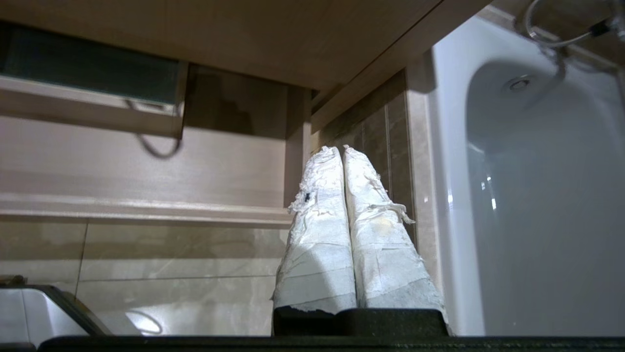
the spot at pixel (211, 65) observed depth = 55.4 cm
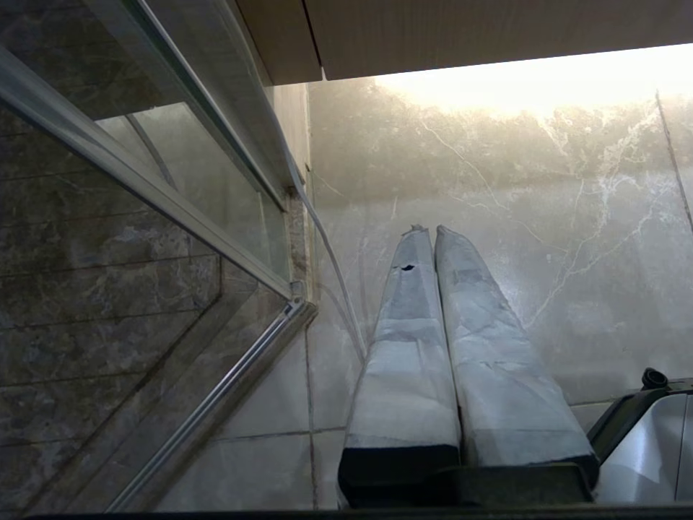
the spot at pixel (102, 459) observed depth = 49.0 cm
